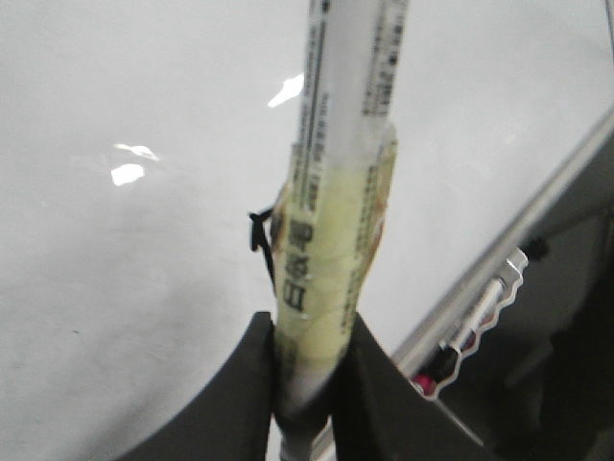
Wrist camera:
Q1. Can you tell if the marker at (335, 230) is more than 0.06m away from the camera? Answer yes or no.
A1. Yes

